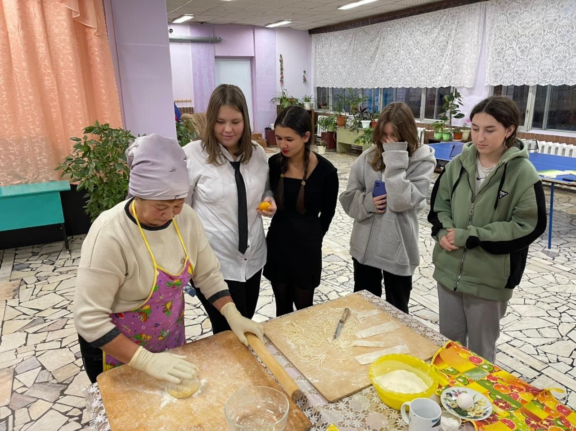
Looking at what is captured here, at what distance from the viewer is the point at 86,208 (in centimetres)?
414

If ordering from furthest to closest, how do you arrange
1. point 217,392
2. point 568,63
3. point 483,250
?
point 568,63
point 483,250
point 217,392

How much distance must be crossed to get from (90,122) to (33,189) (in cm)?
88

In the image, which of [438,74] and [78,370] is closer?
[78,370]

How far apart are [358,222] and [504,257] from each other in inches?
30.6

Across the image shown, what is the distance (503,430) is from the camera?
102 cm

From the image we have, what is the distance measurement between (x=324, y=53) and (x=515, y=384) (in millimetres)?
10647

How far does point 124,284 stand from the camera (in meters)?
1.24

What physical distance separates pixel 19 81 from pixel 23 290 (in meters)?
1.97

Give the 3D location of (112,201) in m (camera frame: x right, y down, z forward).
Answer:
(-1.60, -0.13, 3.74)

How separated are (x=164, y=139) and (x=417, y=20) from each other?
320 inches

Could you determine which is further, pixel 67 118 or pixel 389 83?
pixel 389 83

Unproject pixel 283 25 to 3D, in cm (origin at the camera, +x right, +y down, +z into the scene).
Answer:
(-12, -476, 1029)

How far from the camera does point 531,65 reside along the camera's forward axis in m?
6.18

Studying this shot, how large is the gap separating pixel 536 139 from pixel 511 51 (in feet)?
4.68

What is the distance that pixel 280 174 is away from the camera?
6.80 feet

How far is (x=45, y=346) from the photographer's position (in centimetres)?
270

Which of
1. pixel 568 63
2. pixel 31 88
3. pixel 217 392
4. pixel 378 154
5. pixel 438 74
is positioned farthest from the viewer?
pixel 438 74

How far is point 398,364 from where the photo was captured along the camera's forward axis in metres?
1.24

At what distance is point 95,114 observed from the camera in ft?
14.1

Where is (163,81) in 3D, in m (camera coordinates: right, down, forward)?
(-1.24, -1.34, 4.09)

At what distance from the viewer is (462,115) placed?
23.1ft

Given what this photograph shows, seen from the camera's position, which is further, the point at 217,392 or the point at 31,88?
the point at 31,88
